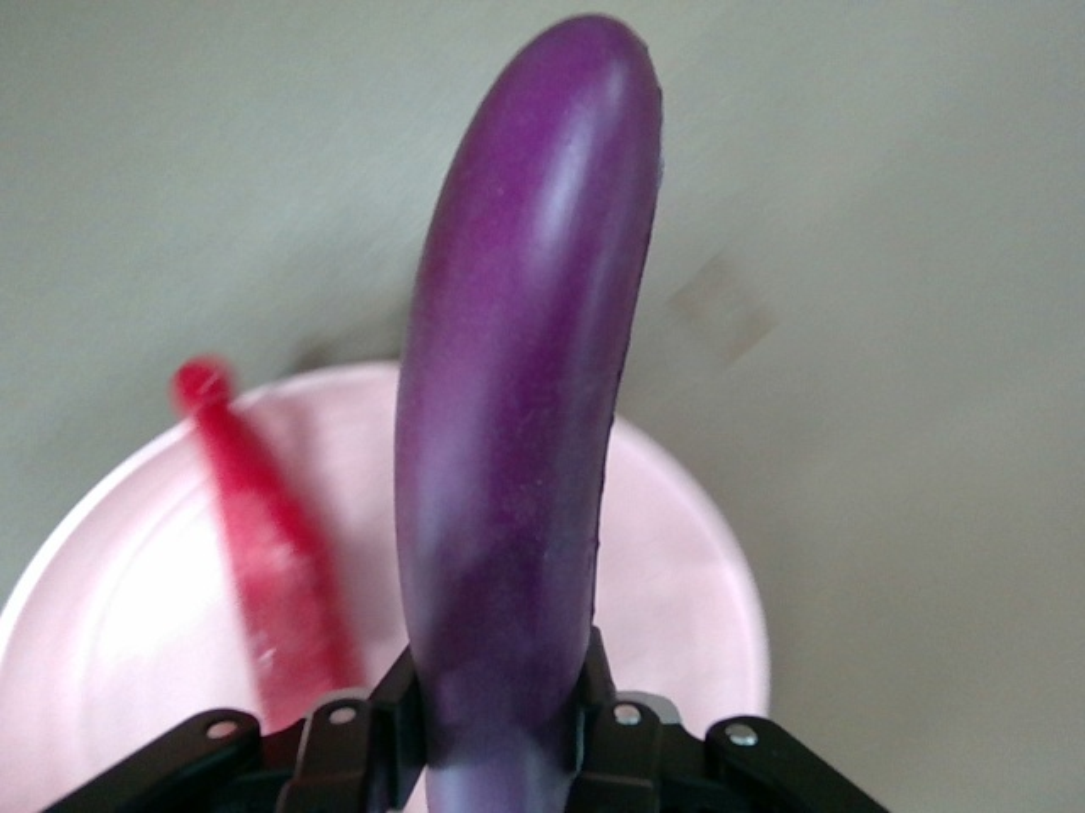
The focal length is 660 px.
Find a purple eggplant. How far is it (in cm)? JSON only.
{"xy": [536, 244], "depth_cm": 7.9}
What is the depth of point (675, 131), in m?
0.18
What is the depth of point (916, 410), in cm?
21.4
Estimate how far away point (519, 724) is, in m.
0.12
